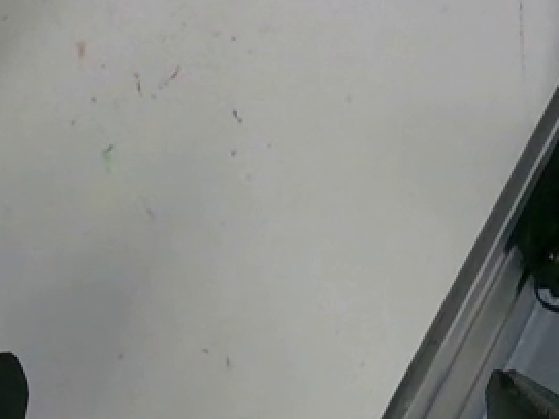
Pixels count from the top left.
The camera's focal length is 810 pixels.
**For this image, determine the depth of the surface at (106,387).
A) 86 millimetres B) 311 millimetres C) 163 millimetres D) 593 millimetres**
B

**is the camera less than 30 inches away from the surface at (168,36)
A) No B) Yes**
B

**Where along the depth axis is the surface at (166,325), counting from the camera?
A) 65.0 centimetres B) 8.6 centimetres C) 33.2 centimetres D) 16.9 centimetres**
C

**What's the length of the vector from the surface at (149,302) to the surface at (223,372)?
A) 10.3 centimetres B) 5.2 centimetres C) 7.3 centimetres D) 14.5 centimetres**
B

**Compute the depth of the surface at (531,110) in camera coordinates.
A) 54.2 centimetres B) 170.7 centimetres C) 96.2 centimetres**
A

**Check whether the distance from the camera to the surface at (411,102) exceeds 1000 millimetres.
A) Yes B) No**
B

